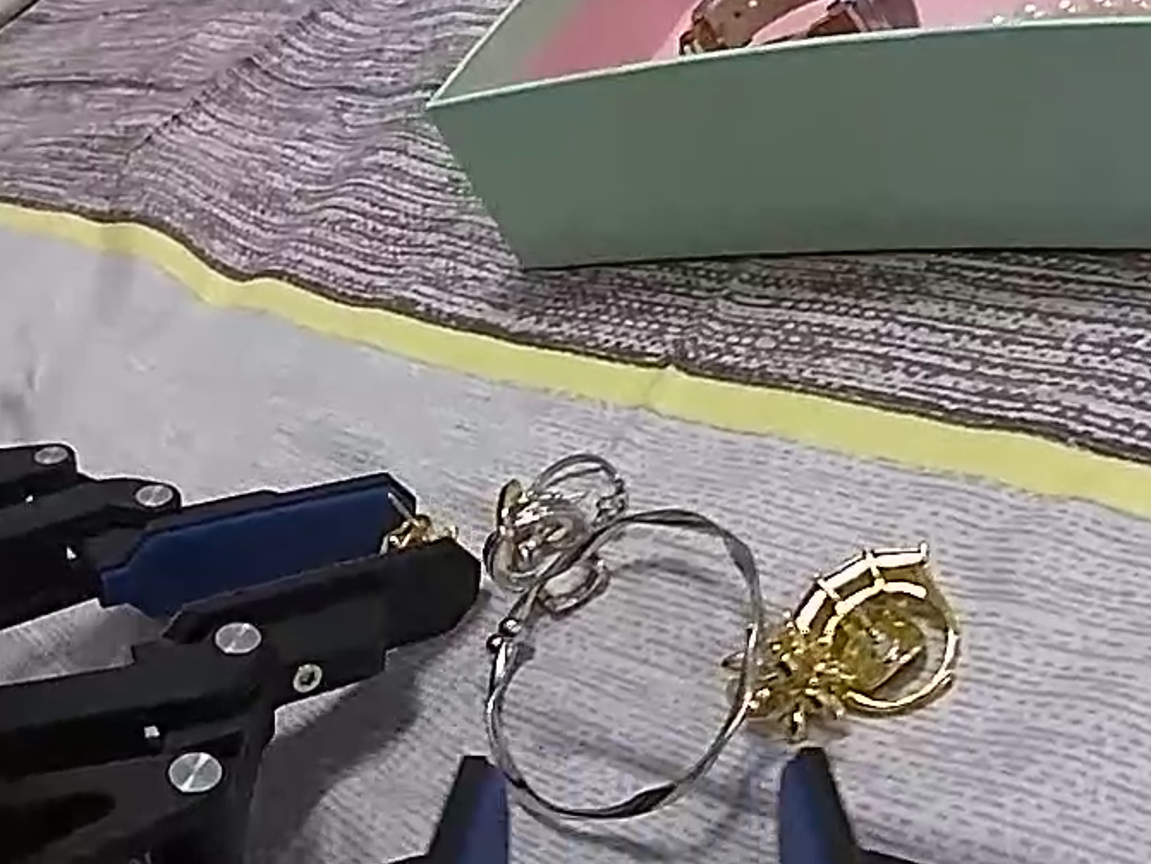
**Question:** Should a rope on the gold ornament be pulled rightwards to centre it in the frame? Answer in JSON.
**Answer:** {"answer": "no"}

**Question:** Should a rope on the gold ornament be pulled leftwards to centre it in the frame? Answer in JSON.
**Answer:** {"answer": "yes"}

